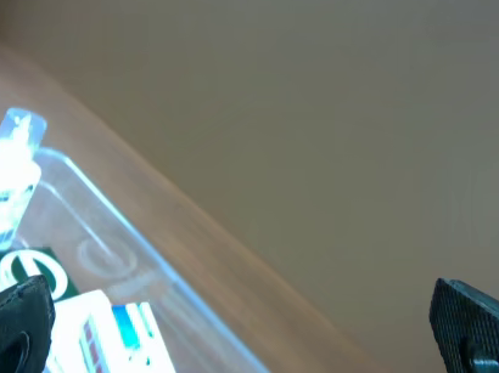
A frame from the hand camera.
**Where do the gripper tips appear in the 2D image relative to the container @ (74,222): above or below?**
The gripper tips appear below the container @ (74,222) in the 2D image.

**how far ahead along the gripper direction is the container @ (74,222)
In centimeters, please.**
The container @ (74,222): 23.0 centimeters.

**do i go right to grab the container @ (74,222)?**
no

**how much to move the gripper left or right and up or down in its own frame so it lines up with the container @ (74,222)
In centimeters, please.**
You'd move 16.6 centimeters to the left and 13.8 centimeters down.

